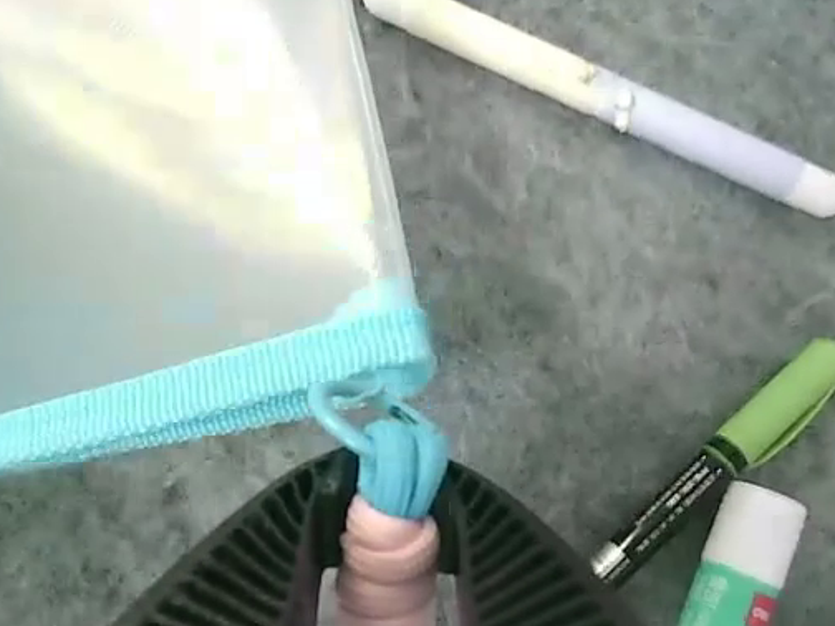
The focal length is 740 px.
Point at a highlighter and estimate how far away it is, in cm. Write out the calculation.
Pixel: (593, 93)
Edges: (594, 116), (613, 74)
Size in pixels = √((613 - 594)² + (116 - 74)²) = 46 px
True size ≈ 1.3 cm
Distance from the camera = focal length × true size / size in pixels = 740 × 1.3 / 46 = 20.9 cm
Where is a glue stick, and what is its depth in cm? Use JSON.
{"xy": [734, 595], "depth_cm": 18.4}
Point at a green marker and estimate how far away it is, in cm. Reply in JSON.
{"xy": [726, 457], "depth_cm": 19.9}
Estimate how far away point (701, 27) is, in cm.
22.4
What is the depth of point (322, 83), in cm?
20.6
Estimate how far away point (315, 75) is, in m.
0.207
